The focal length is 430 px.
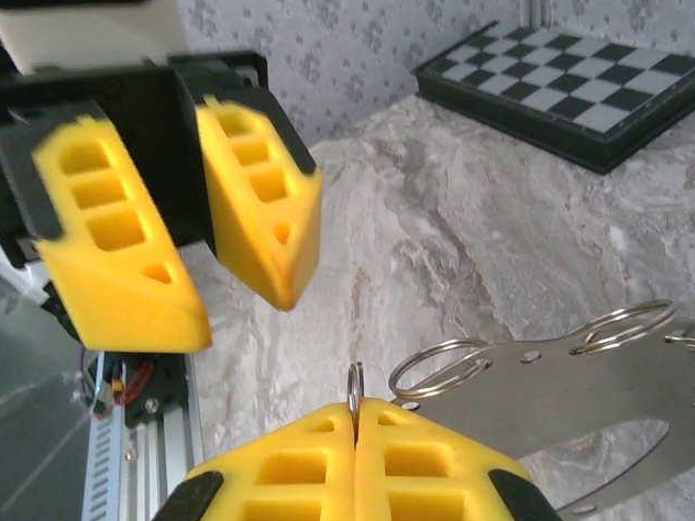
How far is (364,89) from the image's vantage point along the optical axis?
74.9 centimetres

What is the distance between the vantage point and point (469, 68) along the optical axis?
2.097ft

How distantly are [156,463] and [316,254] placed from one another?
39.8cm

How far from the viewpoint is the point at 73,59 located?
0.139 meters

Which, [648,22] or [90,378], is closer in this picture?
[90,378]

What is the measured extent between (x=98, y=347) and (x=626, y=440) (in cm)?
34.3

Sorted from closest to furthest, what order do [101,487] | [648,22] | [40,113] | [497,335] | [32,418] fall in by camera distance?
[40,113]
[497,335]
[101,487]
[32,418]
[648,22]

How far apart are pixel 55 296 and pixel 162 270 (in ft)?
1.221

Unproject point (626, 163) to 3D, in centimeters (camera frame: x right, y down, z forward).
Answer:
(31.0, -10.8, 47.1)

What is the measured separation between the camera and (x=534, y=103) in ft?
1.735

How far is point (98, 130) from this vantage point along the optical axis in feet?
0.361

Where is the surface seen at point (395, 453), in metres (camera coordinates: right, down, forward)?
(0.008, 0.032, 0.072)

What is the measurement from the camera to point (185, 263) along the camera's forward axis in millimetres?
622

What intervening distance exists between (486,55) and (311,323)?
491mm

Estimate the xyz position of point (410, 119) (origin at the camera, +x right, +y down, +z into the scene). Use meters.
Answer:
(0.100, -0.223, 0.677)

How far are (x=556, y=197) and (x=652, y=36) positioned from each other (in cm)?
34.3

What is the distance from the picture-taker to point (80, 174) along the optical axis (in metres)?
0.102

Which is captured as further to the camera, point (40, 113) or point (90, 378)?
point (90, 378)

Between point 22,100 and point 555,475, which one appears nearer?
point 22,100

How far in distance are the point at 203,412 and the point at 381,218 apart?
30.2cm

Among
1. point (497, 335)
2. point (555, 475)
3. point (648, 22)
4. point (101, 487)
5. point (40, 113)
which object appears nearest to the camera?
point (40, 113)

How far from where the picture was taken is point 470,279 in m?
0.438

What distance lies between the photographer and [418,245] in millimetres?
493
